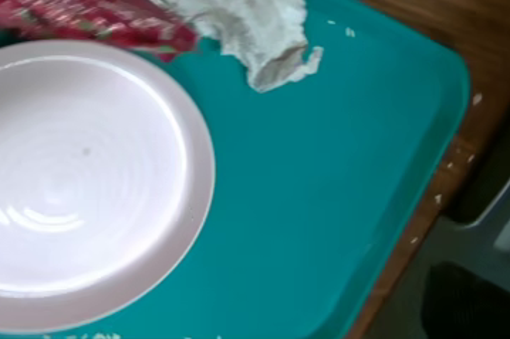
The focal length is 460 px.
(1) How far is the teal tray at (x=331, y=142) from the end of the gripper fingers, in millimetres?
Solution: Roughly 276 mm.
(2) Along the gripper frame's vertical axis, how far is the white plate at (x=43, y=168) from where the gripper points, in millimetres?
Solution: It's 73 mm down in the gripper's frame.
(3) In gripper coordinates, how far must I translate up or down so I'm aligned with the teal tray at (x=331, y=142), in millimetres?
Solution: It's 103 mm down.
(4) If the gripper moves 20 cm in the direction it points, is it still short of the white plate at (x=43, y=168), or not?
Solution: No
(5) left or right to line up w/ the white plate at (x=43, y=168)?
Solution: Going by the photo, left.
